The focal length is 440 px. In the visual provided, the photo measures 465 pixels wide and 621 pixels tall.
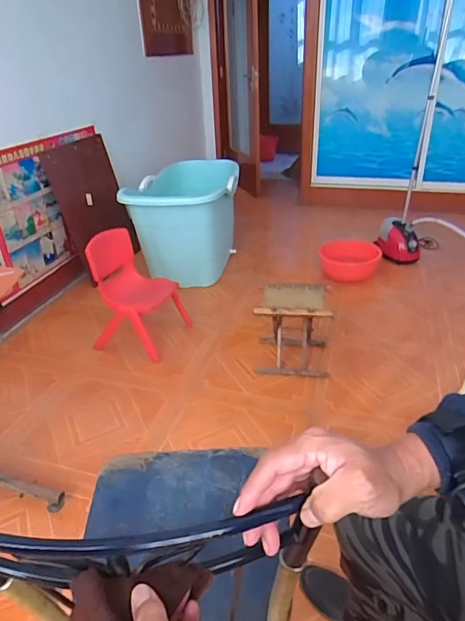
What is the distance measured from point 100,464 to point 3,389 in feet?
1.973

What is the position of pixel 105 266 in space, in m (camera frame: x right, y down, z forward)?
(-0.528, -0.184, 1.820)

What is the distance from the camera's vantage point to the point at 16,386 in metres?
1.745

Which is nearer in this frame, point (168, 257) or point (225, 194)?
point (225, 194)

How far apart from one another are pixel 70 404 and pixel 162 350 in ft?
1.437

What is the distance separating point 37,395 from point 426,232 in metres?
2.335

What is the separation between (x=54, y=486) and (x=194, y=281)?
1.651 m

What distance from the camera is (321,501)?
332 mm

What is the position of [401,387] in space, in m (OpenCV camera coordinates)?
(0.634, 0.288, 1.644)

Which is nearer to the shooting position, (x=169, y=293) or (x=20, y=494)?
(x=20, y=494)

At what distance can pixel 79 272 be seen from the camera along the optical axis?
2.455m

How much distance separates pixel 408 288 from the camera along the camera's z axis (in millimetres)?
2327

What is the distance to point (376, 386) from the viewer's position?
5.447ft

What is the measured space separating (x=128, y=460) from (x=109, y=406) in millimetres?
791

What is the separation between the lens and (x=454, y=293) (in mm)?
2159

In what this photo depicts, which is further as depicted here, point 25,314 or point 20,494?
point 25,314

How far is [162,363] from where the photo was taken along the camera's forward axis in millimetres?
1831

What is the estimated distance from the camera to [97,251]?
179.7 cm

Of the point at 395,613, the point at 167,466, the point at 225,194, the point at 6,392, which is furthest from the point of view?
the point at 225,194

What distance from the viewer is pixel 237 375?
1762mm

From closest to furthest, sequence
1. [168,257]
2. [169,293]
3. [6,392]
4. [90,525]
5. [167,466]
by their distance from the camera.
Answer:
1. [90,525]
2. [167,466]
3. [6,392]
4. [169,293]
5. [168,257]

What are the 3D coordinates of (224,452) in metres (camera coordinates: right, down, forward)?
(-0.017, 0.293, 0.903)

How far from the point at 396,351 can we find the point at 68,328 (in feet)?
4.967
